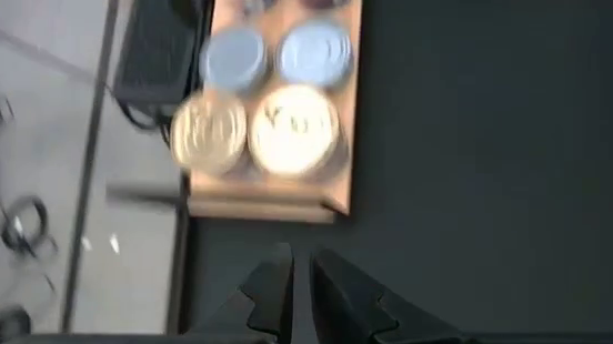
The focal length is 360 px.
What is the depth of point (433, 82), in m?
0.419
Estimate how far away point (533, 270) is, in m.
0.353
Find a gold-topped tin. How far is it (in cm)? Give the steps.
Position in the image: (295, 129)
Edge pixels: (250, 132), (339, 132)
Size in pixels = 339 - 250 = 89 px
True size: about 8.4 cm
Depth = focal length * true size / size in pixels = 360 * 8.4 / 89 = 34.0 cm
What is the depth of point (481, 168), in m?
0.385
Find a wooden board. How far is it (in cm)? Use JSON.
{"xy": [255, 195], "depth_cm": 41.4}
